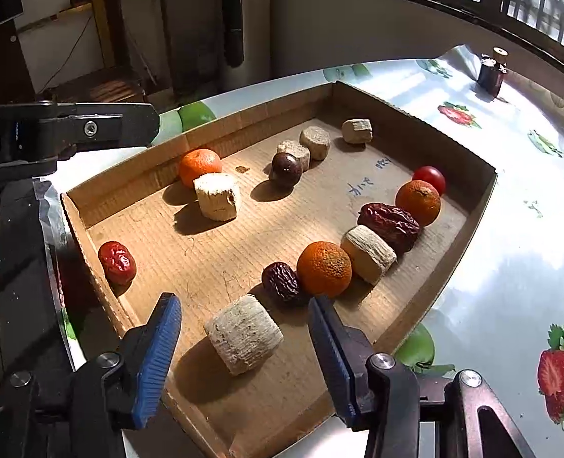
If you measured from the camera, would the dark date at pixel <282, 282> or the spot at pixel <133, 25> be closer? dark date at pixel <282, 282>
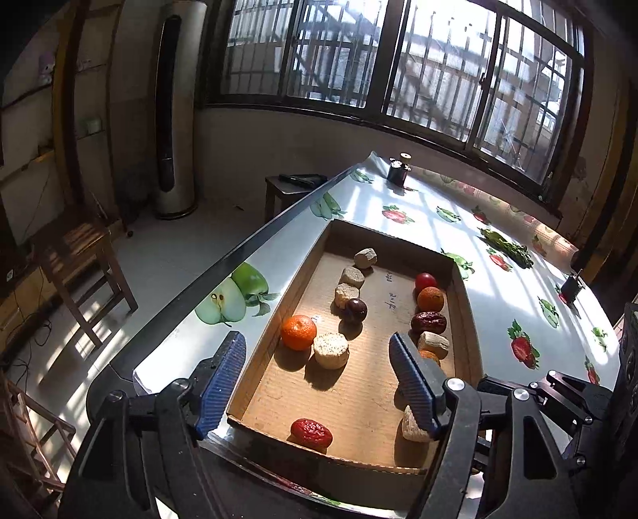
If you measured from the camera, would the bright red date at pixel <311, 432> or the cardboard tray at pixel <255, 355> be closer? bright red date
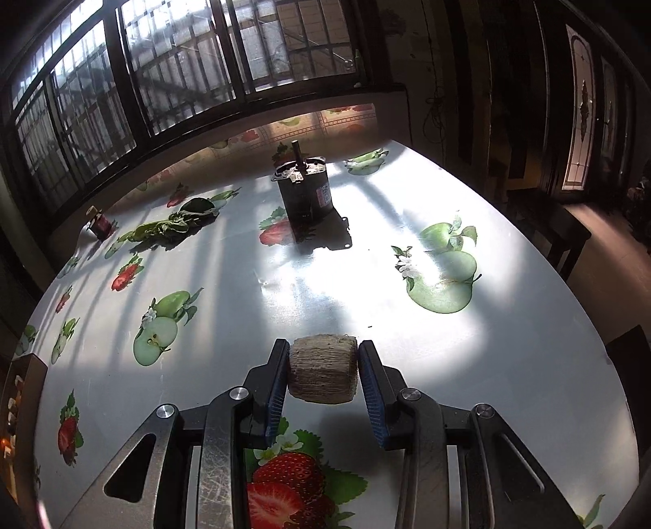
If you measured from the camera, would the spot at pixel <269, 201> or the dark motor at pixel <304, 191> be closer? dark motor at pixel <304, 191>
